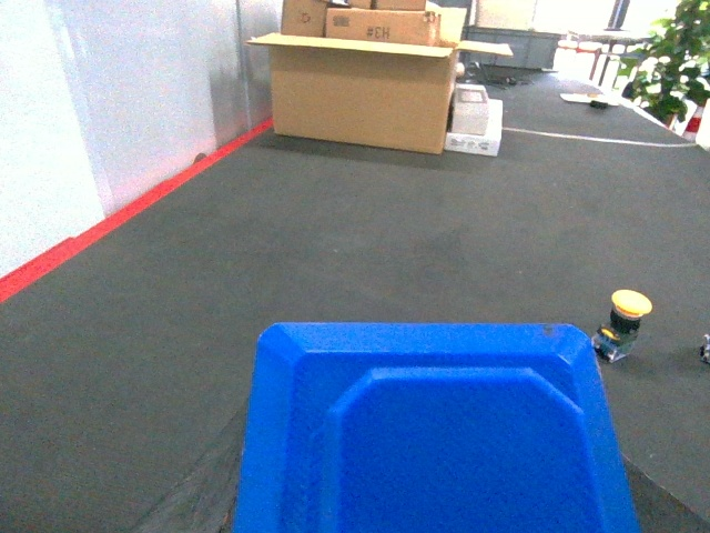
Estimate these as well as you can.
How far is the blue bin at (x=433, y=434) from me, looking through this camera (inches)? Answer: around 2.5 inches
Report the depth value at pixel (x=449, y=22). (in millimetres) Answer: around 1227 millimetres
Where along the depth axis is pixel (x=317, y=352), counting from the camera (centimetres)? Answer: around 6.5 centimetres
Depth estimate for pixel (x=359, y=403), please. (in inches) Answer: around 2.4 inches
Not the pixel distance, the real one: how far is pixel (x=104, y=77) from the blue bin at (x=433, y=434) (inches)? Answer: around 34.5 inches
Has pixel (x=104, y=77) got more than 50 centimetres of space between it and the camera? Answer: yes
